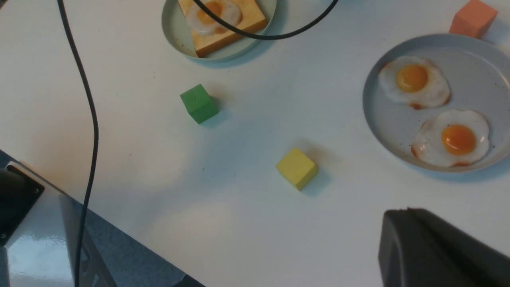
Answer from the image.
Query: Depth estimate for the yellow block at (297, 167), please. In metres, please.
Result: 0.43 metres.
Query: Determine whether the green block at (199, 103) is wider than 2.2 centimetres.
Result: Yes.
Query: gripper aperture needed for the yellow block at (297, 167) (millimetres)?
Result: 45 millimetres.
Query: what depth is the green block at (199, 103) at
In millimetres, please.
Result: 485 millimetres.
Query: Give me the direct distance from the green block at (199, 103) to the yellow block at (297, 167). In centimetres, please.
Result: 16 centimetres.
